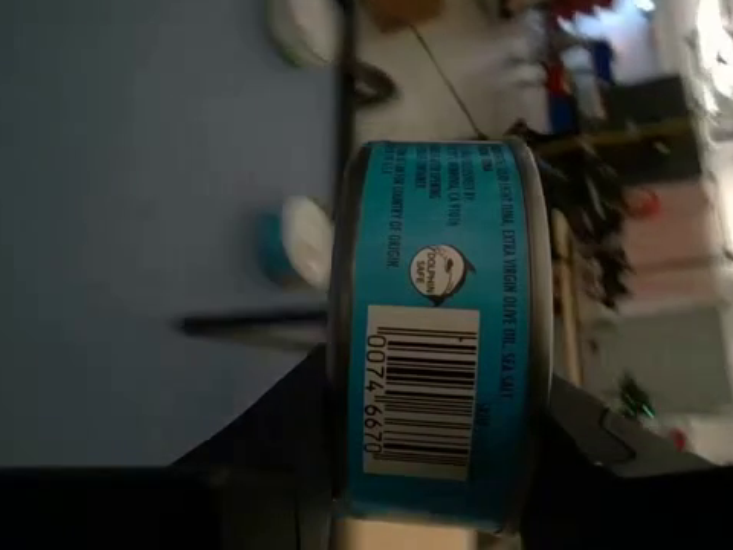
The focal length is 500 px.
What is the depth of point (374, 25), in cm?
275.9
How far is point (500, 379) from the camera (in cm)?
7.4
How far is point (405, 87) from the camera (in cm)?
298.6
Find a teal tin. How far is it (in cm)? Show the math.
Location: (442, 265)
Opposite edges: (330, 336), (550, 336)
Span in pixels = 550 − 330 = 220 px
Physical span ≈ 3.4 cm
Distance from the camera = focal length × physical span / span in pixels = 500 × 3.4 / 220 = 7.7 cm
